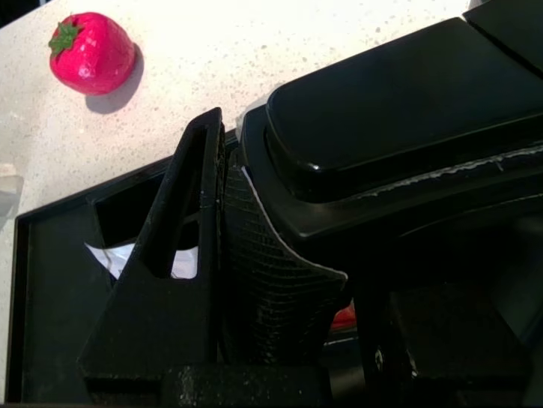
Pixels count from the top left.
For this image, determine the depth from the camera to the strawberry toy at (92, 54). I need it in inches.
16.8
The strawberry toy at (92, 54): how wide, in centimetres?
8.1
